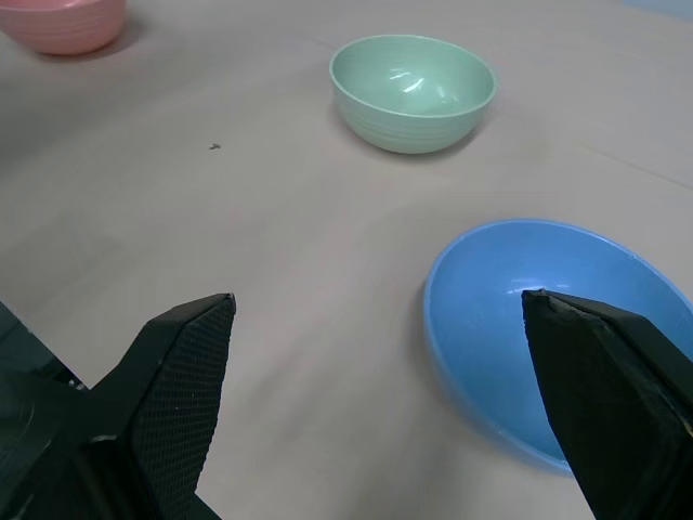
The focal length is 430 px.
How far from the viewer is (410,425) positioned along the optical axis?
21.3cm

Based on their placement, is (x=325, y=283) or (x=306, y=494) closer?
(x=306, y=494)

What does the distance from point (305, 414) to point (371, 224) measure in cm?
13.7

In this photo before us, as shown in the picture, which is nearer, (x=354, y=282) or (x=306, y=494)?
(x=306, y=494)

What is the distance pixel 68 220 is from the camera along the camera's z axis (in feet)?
0.950

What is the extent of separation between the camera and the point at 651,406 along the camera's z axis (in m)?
0.060

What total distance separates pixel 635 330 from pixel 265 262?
0.738ft

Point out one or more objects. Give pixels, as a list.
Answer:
- blue bowl [485, 314]

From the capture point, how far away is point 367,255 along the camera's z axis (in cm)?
28.0

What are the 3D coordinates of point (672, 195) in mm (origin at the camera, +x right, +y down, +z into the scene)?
(267, -52, 339)

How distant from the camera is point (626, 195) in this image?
1.101 feet

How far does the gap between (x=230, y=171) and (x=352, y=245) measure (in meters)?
0.116

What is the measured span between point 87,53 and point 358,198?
1.126 ft

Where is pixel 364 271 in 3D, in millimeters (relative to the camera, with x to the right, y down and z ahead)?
(15, 7, 271)

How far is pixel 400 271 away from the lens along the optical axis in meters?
0.272

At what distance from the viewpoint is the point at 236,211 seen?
0.300 m

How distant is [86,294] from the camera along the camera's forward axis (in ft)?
0.836

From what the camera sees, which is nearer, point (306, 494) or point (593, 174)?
point (306, 494)
